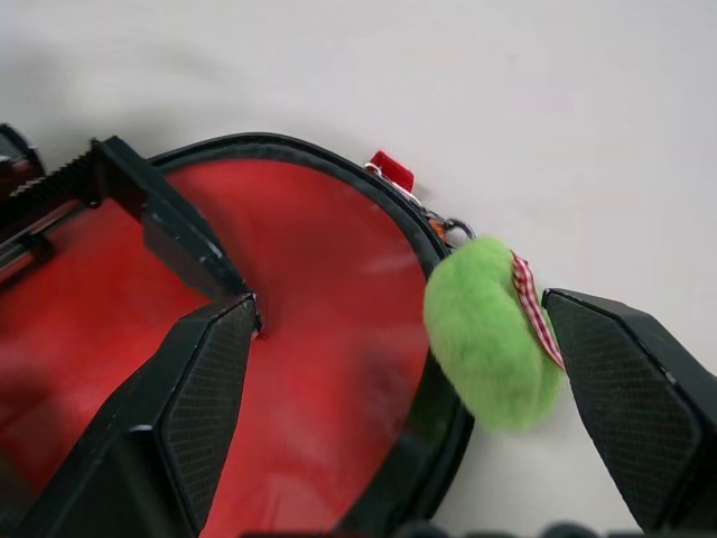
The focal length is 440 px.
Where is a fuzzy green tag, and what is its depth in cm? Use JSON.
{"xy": [487, 330], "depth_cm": 12.9}
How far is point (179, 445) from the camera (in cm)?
6.2
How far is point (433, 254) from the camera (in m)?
0.173
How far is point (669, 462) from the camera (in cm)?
6.1
